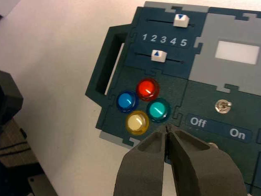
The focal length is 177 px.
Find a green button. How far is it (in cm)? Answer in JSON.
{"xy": [158, 109], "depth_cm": 22.7}
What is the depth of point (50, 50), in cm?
43.3
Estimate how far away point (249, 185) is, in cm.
19.1
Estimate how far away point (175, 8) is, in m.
0.26
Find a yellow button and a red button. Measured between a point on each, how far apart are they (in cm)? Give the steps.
Yellow button: at (137, 123), depth ≈ 23.2 cm
Red button: at (147, 88), depth ≈ 23.7 cm
Difference across the image ≈ 4.7 cm
Depth difference = 23.7 - 23.2 = 0.5 cm
Straight-line distance = √(difference across the image² + depth difference²) = √(4.7² + 0.5²) = 4.7 cm
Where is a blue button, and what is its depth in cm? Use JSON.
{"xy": [127, 101], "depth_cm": 24.1}
